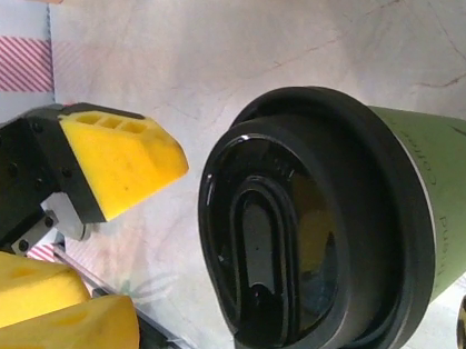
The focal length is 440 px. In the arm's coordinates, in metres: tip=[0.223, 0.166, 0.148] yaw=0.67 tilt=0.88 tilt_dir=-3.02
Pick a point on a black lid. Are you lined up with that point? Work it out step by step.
Black lid: pixel (303, 215)
Going straight down, the gripper lands at: (350, 294)
Error right in the picture ≈ -0.017 m
Error up in the picture ≈ 0.017 m
Picture right, in the arm's axes = (cos(yaw), sin(yaw)) = (cos(0.67), sin(0.67)) = (0.784, 0.621)
Picture up, in the arm's axes = (-sin(yaw), cos(yaw)) = (-0.621, 0.784)
Move = error right · picture right + error up · picture up = -0.017 · (0.784, 0.621) + 0.017 · (-0.621, 0.784) = (-0.024, 0.003) m
New position = tip + move = (0.223, 0.166) + (-0.024, 0.003) = (0.199, 0.169) m
Length of the move = √((-0.024)² + 0.003²) = 0.024 m
Lined up (within 0.02 m)? 0.024 ≥ 0.02, so no
